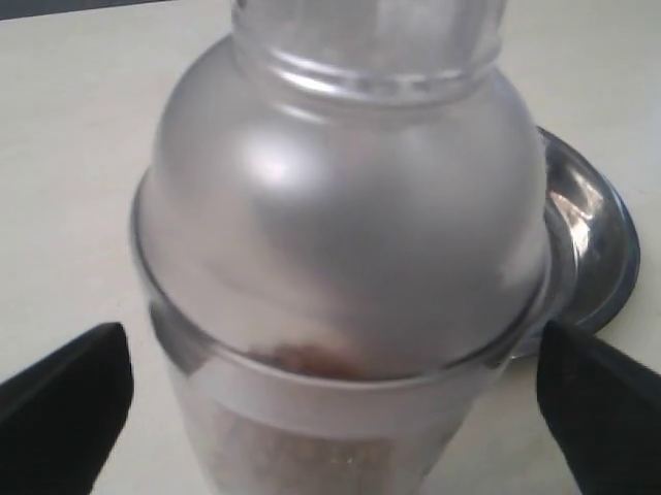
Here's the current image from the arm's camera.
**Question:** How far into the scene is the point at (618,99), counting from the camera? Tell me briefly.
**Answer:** The point at (618,99) sits 47.7 cm from the camera.

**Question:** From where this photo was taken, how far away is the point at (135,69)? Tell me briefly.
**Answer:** The camera is separated from the point at (135,69) by 44.0 cm.

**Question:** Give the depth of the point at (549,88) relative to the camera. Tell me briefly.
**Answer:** Along the camera's viewing axis, the point at (549,88) is 48.0 cm out.

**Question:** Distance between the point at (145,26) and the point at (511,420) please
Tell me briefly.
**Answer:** The estimated distance from the point at (511,420) to the point at (145,26) is 46.9 cm.

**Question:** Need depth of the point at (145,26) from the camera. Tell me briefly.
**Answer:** From the lens, the point at (145,26) is about 50.2 cm away.

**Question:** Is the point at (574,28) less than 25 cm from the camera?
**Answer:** nope

